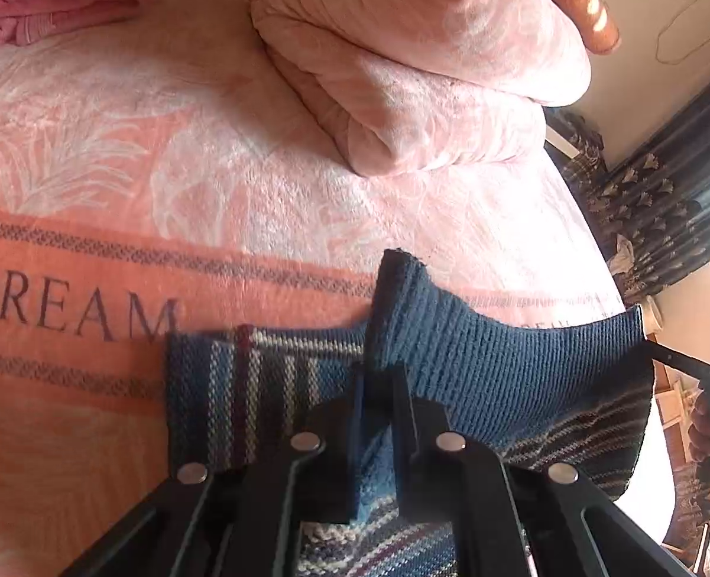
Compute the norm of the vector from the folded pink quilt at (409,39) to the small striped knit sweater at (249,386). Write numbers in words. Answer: fourteen inches
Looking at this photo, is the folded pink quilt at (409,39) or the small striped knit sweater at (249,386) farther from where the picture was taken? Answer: the folded pink quilt
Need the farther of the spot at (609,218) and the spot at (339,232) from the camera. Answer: the spot at (609,218)
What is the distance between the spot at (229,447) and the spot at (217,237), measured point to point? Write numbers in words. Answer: seven inches
